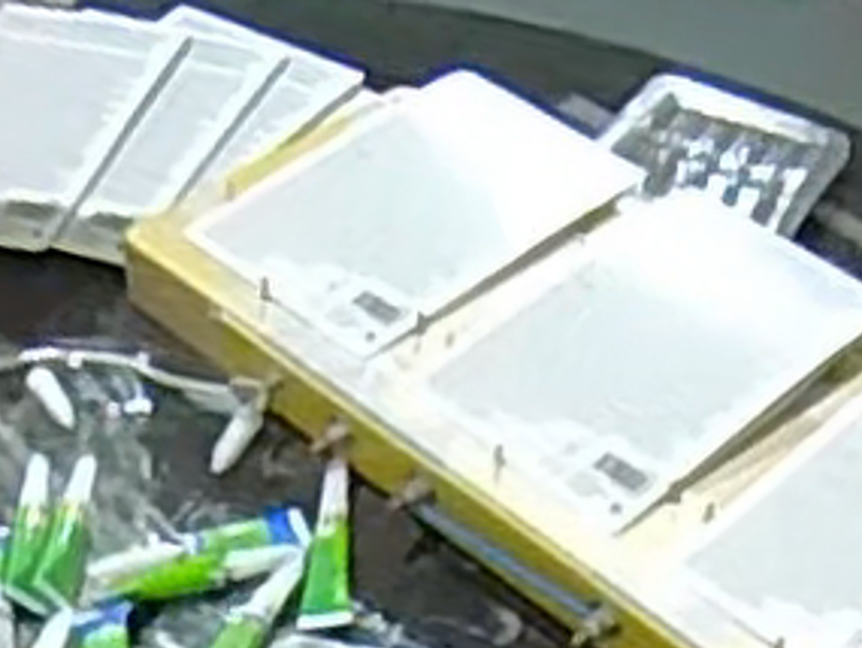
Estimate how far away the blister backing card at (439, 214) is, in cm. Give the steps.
Edge pixels: (188, 235), (639, 174)
Physical size ~ 19.4 cm
Apparent size = sqrt((639 - 188)**2 + (235 - 174)**2) = 455 px
Focal length ~ 1930 px
Distance = focal length * physical size / apparent size = 1930 * 19.4 / 455 = 82.3 cm
